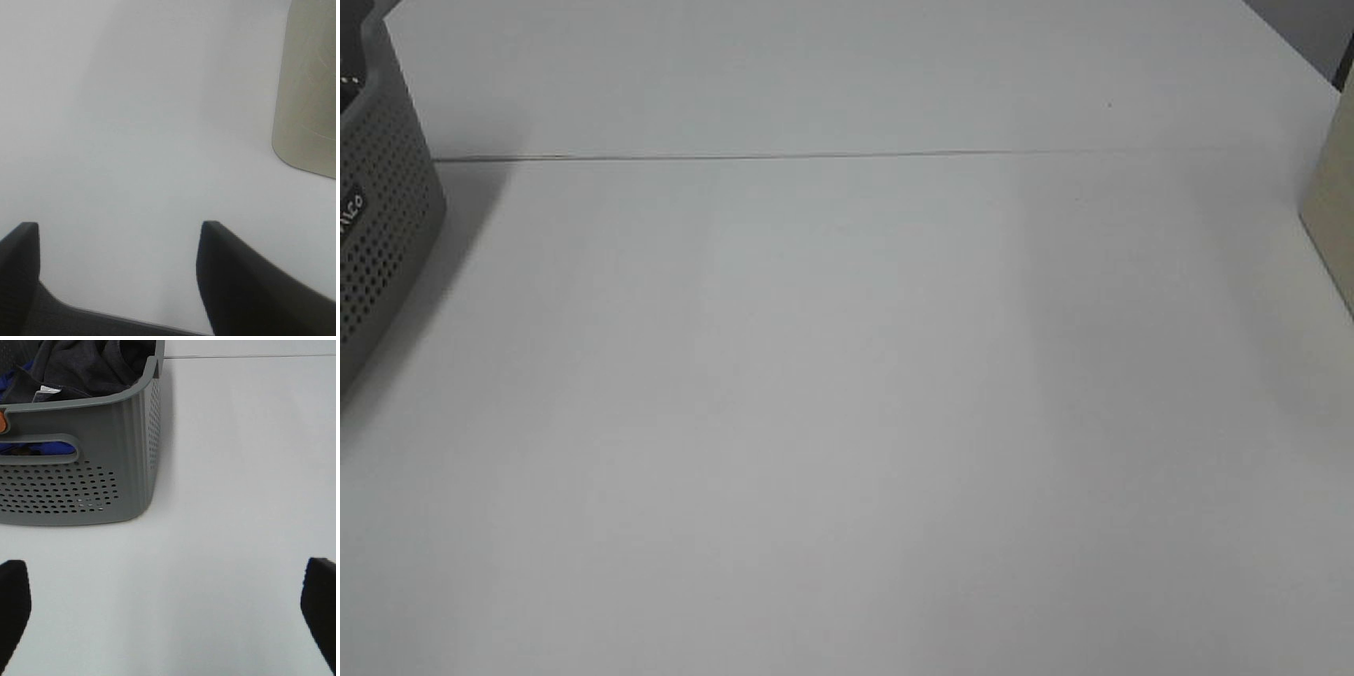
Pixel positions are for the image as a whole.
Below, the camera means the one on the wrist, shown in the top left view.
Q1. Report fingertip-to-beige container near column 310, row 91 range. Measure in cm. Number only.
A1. 28

